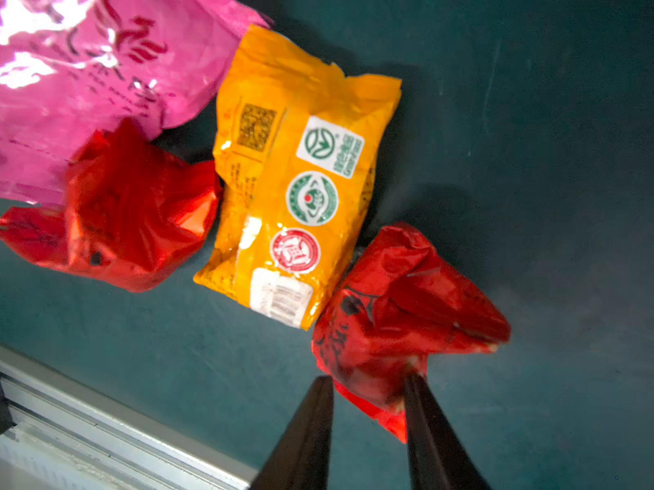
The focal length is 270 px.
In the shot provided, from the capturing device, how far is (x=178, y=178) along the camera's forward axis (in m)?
0.12

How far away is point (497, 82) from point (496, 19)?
0.02m

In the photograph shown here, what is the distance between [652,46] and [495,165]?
5.1 centimetres

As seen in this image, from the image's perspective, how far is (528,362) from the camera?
0.367ft

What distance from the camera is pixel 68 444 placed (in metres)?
0.26

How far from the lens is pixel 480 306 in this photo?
84mm

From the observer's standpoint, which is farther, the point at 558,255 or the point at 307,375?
the point at 307,375

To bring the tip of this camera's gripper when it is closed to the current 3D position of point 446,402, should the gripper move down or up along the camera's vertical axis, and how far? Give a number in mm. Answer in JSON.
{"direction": "down", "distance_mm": 23}

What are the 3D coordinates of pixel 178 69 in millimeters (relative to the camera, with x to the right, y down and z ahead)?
(-50, -56, 99)

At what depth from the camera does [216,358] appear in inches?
6.90

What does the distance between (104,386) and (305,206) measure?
23.2cm

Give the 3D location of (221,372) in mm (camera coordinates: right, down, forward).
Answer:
(-63, 73, 178)

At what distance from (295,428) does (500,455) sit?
12.0 cm

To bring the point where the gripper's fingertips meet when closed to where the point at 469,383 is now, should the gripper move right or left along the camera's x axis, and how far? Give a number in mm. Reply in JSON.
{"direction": "right", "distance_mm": 57}

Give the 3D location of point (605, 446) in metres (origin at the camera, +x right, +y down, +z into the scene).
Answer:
(0.125, 0.084, 0.111)

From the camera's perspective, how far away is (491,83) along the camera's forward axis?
0.292 ft

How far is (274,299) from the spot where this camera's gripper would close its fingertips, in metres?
0.04

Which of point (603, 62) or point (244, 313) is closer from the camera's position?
point (603, 62)

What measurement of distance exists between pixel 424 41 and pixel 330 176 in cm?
5.6

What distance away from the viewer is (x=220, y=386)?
0.597ft

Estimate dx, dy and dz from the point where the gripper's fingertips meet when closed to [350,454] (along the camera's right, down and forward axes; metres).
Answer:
(0.004, 0.066, 0.068)

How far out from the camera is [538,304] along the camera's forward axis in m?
0.10

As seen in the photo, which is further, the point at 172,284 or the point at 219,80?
the point at 172,284

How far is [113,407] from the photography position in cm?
22.7
